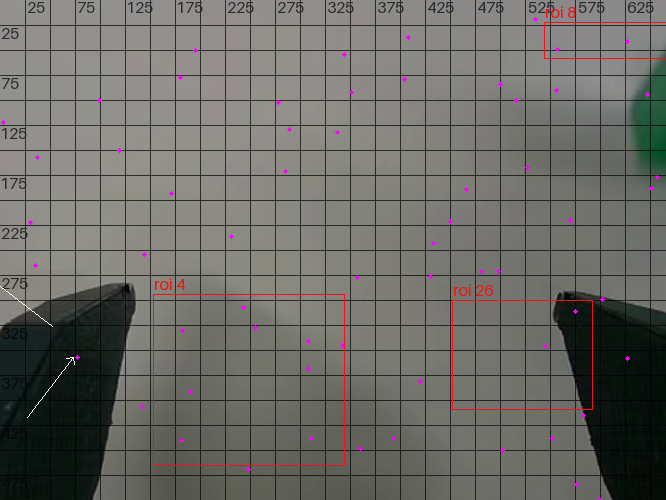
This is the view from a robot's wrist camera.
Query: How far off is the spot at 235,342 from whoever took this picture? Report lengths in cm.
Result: The spot at 235,342 sits about 11.7 cm away.
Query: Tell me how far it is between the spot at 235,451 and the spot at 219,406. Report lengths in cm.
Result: The distance is about 0.9 cm.
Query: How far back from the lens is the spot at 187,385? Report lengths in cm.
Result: It's roughly 10.9 cm from the lens.
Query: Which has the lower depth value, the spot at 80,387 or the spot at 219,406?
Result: The spot at 80,387 is nearer.
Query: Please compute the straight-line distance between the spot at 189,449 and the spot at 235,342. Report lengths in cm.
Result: Close to 2.3 cm.
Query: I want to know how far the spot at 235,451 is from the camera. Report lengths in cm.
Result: The spot at 235,451 sits about 10.4 cm away.
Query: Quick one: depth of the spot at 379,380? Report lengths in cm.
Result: Roughly 11.7 cm.
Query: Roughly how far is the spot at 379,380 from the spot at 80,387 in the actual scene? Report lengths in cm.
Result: Straight line: 5.8 cm.
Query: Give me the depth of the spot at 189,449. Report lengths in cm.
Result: That's 10.2 cm.
